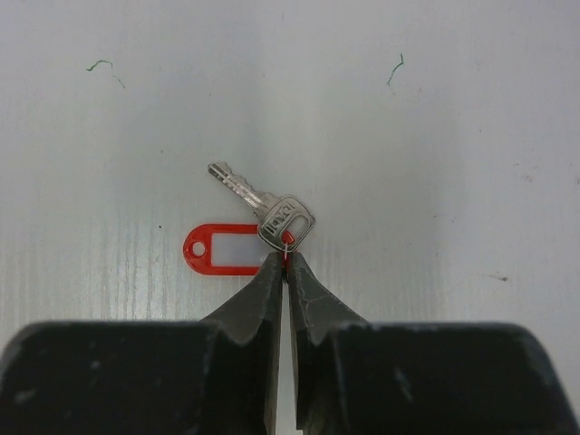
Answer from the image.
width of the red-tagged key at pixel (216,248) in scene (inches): 0.9
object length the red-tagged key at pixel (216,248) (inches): 1.5
